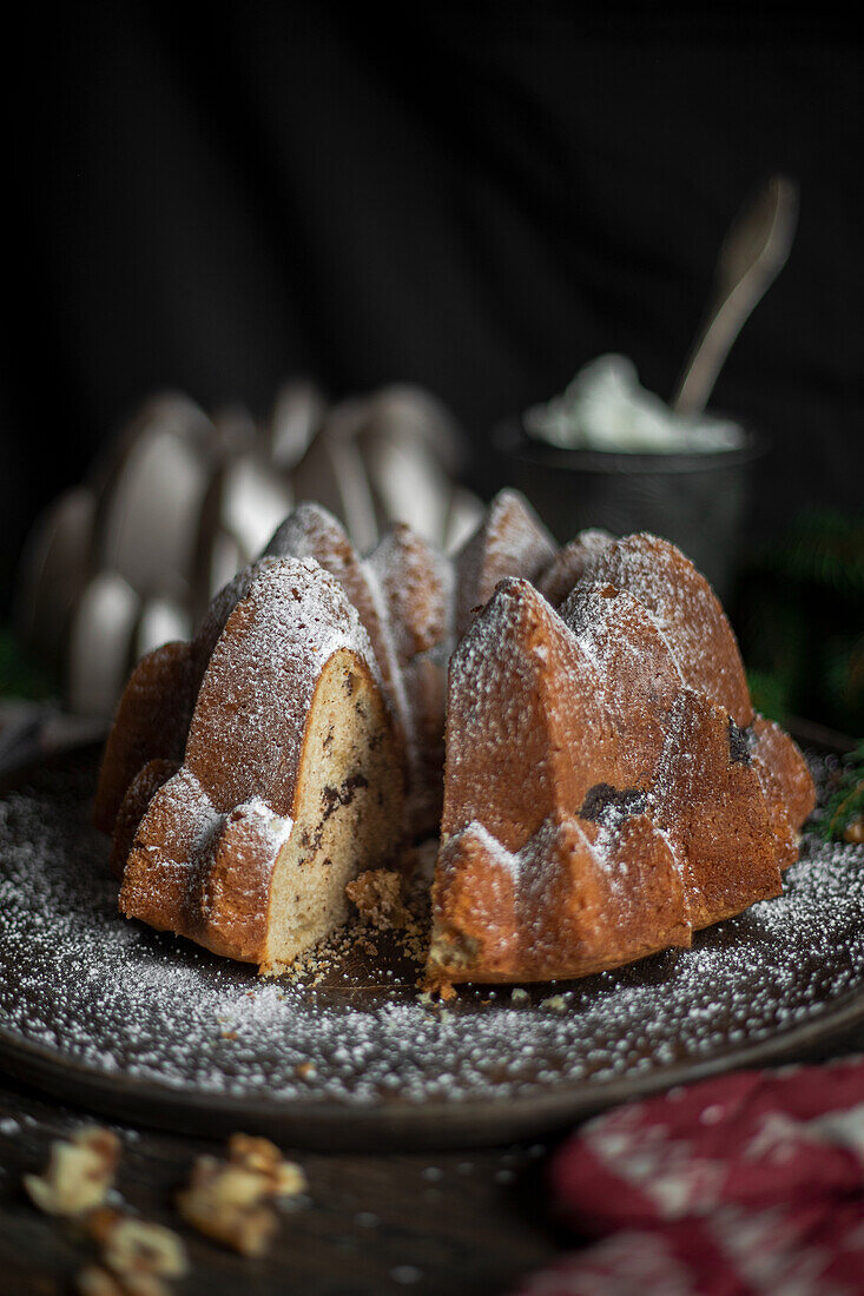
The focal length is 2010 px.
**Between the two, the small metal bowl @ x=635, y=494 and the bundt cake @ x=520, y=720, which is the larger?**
The bundt cake.

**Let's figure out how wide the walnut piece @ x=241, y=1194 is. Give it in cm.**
2.6 centimetres.

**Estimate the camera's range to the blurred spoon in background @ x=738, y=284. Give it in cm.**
86.8 centimetres.

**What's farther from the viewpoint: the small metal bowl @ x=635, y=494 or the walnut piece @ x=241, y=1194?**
The small metal bowl.

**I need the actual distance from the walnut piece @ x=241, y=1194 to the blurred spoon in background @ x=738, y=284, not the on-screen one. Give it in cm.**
50.5 centimetres.

